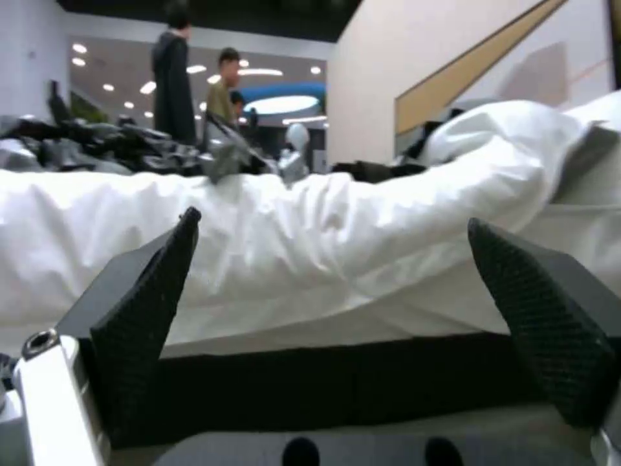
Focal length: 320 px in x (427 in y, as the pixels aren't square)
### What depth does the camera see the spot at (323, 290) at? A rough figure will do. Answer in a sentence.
The estimated depth of the spot at (323, 290) from the camera is 20 inches.

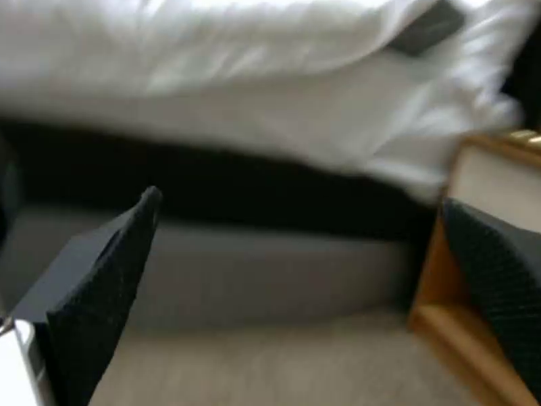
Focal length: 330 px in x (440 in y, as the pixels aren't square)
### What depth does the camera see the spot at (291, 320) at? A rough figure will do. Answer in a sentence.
The estimated depth of the spot at (291, 320) from the camera is 29 inches.

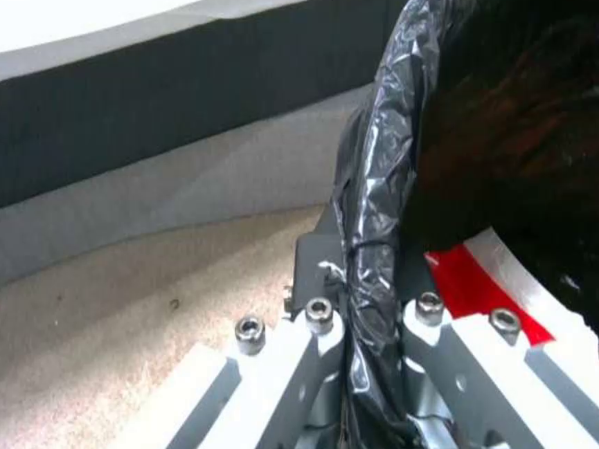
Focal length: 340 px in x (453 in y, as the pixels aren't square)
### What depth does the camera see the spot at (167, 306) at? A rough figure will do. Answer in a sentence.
The estimated depth of the spot at (167, 306) from the camera is 20 inches.

